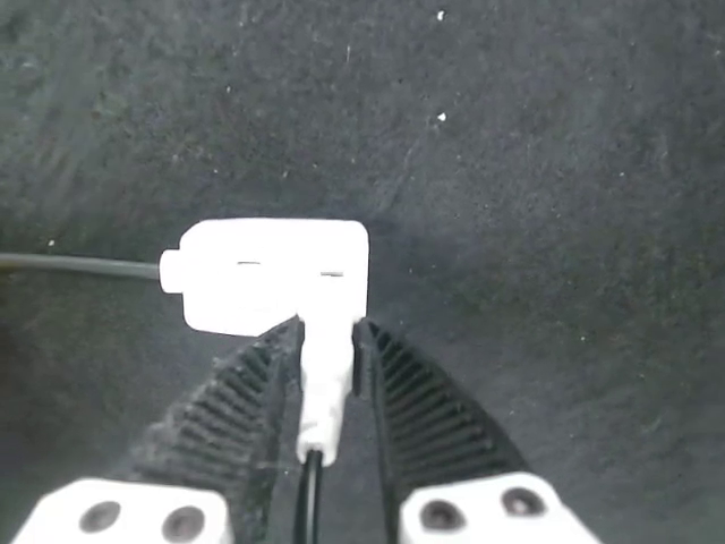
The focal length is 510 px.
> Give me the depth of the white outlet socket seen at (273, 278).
5.3 inches.
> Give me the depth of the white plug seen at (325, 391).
4.5 inches.
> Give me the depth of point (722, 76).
4.4 inches.
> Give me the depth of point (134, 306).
5.8 inches.
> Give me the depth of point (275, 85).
4.6 inches.
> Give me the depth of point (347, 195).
5.0 inches.
